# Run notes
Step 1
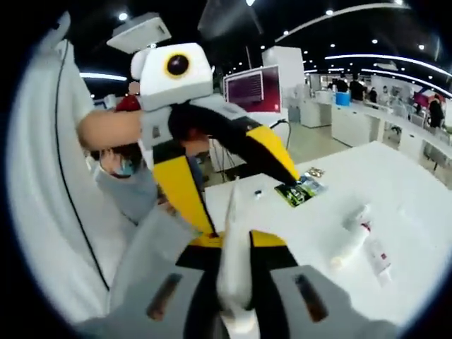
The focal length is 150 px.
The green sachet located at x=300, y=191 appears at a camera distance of 45.7 cm.
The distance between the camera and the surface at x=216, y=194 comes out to 51.6 cm.
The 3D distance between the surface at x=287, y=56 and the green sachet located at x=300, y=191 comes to 457.0 cm.
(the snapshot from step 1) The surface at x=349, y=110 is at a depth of 194.4 cm.
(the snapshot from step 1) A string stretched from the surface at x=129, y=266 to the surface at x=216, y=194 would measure 38.9 cm.
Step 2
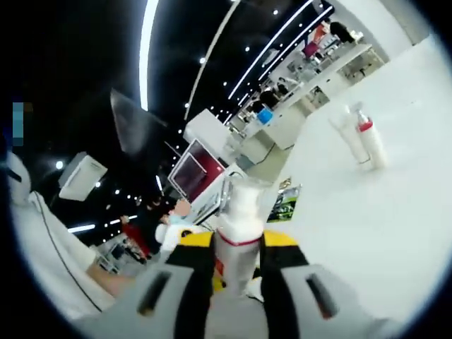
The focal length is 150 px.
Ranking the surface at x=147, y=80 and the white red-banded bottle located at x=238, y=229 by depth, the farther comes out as the surface at x=147, y=80.
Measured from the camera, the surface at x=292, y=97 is 304.7 cm away.
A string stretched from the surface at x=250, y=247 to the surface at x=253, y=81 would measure 632.6 cm.
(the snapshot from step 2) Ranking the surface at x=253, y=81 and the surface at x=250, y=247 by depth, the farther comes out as the surface at x=253, y=81.
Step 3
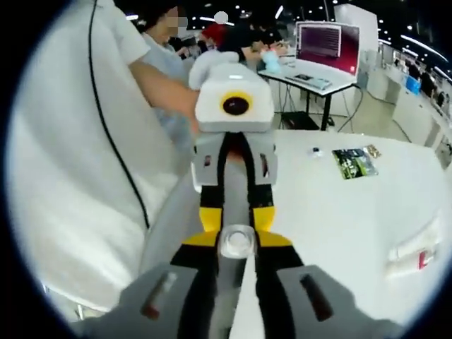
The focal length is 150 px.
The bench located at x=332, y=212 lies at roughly 29.1 cm from the camera.
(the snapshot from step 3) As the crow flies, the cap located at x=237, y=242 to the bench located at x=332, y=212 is 29.8 cm.
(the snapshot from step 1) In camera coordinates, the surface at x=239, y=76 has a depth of 66.4 cm.
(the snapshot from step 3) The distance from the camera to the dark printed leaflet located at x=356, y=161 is 36.1 cm.
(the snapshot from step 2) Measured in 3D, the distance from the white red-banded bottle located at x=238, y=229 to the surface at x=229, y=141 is 443.8 cm.
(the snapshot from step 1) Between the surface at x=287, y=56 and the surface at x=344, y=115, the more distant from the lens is the surface at x=287, y=56.
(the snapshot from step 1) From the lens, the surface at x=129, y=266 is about 14.3 cm away.
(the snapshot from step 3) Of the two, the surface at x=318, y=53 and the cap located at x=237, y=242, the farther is the surface at x=318, y=53.
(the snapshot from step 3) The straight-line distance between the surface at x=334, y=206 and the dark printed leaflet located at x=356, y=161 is 19.7 cm.
